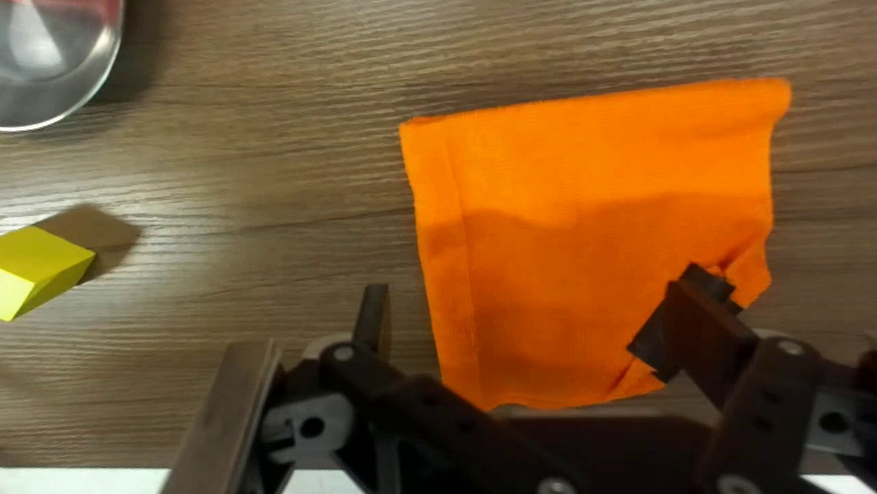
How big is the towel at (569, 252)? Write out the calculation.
Real size ≈ 15.1 cm
Endpoints: (423, 270), (770, 228)
Size in pixels = √((770 - 423)² + (270 - 228)²) = 350 px
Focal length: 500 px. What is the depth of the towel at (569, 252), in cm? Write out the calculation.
Distance from the camera = focal length × real size / size in pixels = 500 × 15.1 / 350 = 21.6 cm
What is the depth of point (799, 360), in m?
0.111
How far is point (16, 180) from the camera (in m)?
0.262
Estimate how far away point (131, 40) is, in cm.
23.1
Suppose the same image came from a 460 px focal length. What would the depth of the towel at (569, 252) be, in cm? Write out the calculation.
Distance from the camera = focal length × real size / size in pixels = 460 × 15.1 / 350 = 19.8 cm
